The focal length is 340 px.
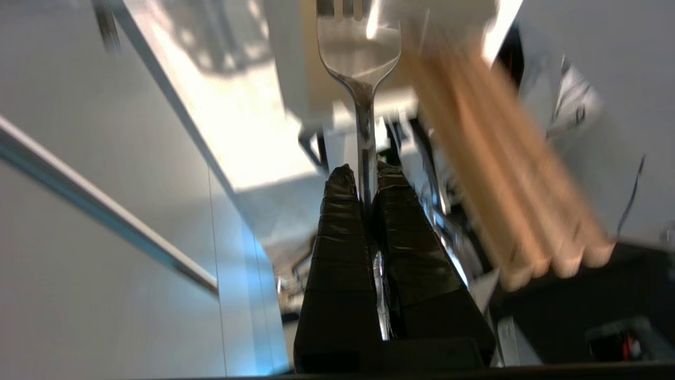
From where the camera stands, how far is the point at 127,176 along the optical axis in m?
0.47

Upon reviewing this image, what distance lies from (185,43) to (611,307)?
804 mm

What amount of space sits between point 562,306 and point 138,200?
54.0 cm

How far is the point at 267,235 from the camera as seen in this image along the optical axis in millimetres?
1484

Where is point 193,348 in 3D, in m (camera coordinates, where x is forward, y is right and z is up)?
(0.538, -0.226, -0.243)

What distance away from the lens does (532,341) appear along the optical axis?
340 mm

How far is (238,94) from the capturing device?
83.7 centimetres

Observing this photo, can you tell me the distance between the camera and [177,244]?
587mm

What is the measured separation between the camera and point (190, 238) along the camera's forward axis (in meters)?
0.66

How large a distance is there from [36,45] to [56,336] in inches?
11.25

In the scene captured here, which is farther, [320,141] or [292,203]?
[292,203]

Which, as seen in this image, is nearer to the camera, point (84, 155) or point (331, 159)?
point (84, 155)

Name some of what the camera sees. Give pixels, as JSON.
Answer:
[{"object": "fork", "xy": [364, 68]}]

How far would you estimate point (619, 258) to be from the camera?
1.158ft

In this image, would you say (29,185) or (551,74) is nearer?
(29,185)

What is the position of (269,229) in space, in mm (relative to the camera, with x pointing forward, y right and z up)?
(1452, -285, -151)

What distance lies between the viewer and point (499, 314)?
0.37 m

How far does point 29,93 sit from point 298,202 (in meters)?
1.02
